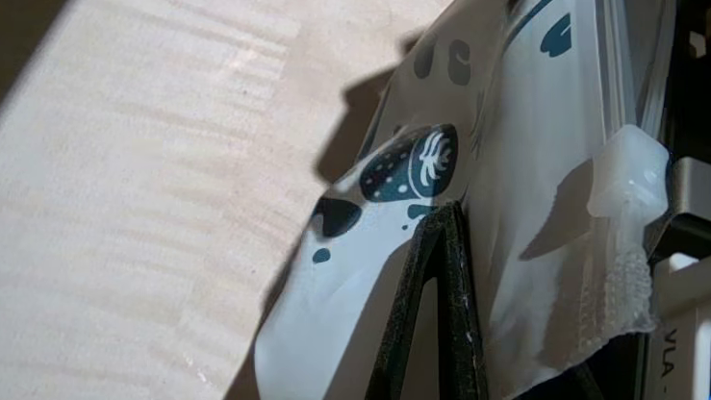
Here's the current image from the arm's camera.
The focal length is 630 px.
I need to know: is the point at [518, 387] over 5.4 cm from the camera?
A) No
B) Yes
B)
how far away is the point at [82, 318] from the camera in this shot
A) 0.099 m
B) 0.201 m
B)
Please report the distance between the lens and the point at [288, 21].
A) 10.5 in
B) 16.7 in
A)
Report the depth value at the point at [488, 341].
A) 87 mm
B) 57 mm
A)
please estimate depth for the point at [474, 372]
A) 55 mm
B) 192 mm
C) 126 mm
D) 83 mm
D)
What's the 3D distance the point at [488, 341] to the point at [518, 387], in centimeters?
1.0 cm.
